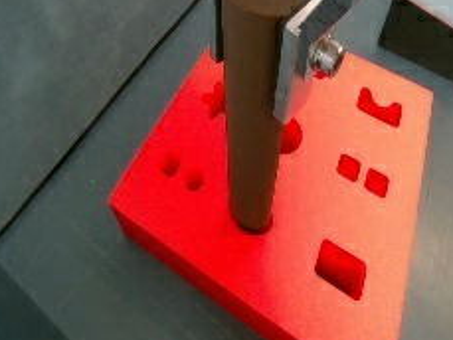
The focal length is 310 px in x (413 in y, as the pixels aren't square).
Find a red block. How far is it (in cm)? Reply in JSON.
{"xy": [295, 289], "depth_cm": 22.3}
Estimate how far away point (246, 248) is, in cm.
23.6
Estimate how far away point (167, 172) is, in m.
0.286
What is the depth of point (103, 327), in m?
0.254
